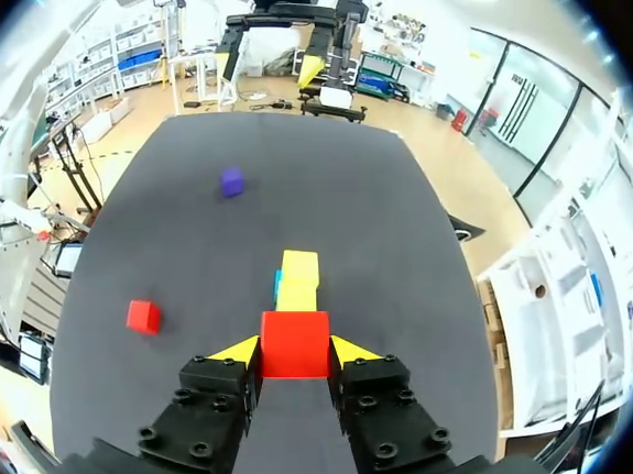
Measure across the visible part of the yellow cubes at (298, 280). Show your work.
Physical span ≈ 3.2 cm
Endpoints: (279, 280), (318, 282)
Apparent span = √((318 − 279)² + (282 − 280)²) = 39 px
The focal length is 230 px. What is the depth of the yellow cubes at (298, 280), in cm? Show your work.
Distance = focal length × physical span / apparent span = 230 × 3.2 / 39 = 18.9 cm
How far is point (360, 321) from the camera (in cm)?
27.4
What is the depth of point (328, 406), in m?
0.21
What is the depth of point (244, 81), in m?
2.66
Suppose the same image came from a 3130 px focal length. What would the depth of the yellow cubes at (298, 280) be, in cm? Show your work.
Distance = focal length × physical span / apparent span = 3130 × 3.2 / 39 = 256.8 cm
